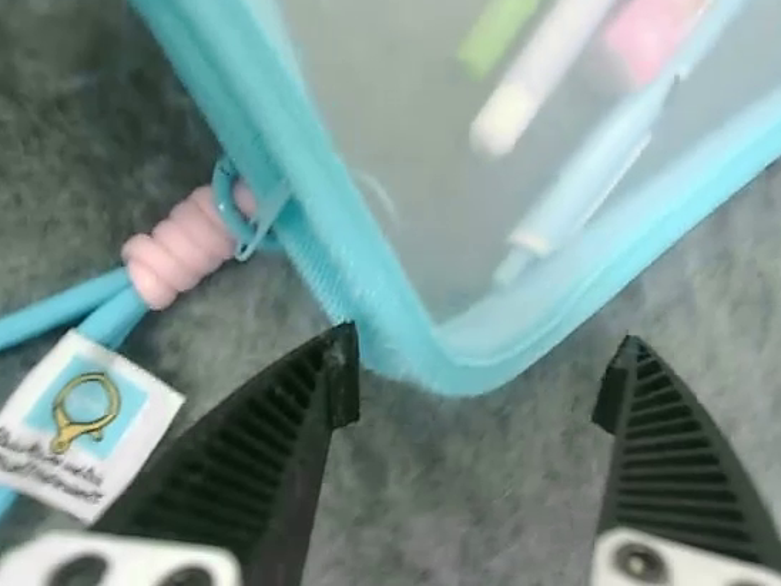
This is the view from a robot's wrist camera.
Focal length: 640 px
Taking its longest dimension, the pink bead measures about 2.3 centimeters.
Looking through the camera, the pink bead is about 13.8 centimeters away.
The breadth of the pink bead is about 1.5 centimeters.
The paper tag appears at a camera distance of 13.2 centimeters.
